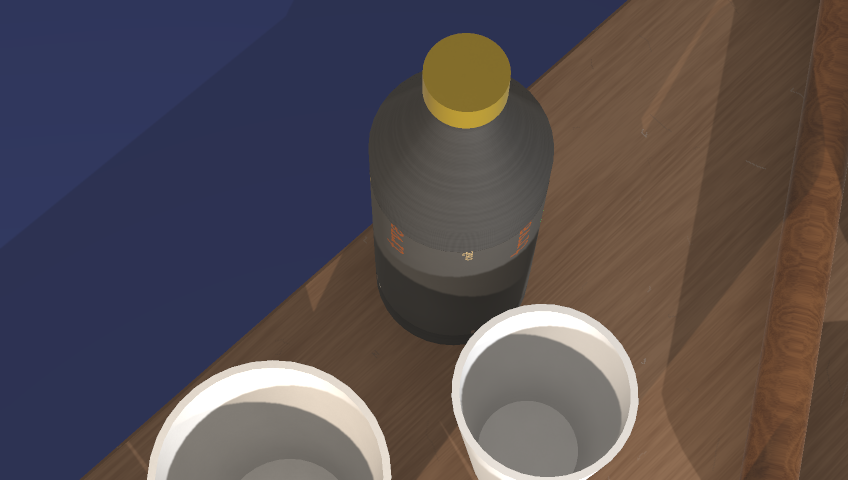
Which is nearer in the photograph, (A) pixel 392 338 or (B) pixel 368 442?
(B) pixel 368 442

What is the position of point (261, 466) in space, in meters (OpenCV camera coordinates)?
(-0.071, 0.099, 0.682)

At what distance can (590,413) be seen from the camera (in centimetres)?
65.9

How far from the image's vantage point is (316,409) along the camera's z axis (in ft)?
2.057

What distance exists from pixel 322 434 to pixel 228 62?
0.897 meters

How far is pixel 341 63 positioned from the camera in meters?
1.498

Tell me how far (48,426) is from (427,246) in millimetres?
857

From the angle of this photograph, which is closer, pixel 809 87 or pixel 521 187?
pixel 521 187

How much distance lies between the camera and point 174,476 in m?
0.607

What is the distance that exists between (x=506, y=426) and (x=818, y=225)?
0.547ft

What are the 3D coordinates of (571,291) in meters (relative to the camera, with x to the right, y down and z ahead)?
(0.068, 0.024, 0.716)

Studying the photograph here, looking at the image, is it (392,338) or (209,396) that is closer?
(209,396)

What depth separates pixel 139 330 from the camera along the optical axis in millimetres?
1401

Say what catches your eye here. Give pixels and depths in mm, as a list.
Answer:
- bottle (457,190): 562 mm

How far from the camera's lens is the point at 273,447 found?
0.670m

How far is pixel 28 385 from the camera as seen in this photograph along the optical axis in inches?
54.42

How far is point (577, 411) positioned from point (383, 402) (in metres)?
0.087

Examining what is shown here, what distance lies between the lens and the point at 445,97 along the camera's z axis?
52.7 cm
